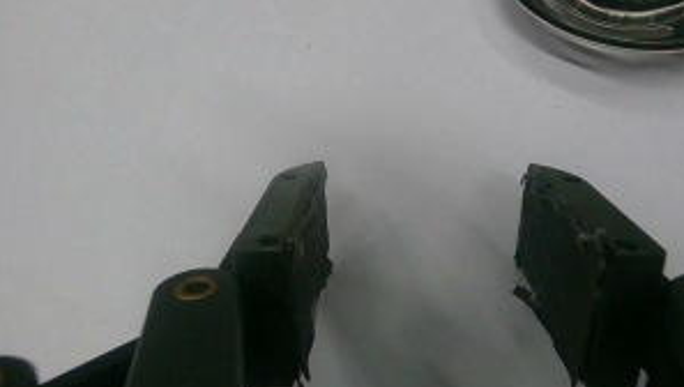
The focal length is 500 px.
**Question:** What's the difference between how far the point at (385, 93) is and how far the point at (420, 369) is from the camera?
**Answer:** 0.038 meters

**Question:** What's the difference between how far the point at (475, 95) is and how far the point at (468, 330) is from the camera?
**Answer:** 0.032 meters

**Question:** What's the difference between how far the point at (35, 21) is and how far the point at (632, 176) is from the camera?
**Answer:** 0.051 meters

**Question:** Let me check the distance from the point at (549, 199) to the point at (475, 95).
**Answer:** 0.061 meters

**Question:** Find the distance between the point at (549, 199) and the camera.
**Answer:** 0.082 meters

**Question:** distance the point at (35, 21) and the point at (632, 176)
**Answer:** 0.187 meters

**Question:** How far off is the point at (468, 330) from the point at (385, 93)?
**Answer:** 0.068 meters

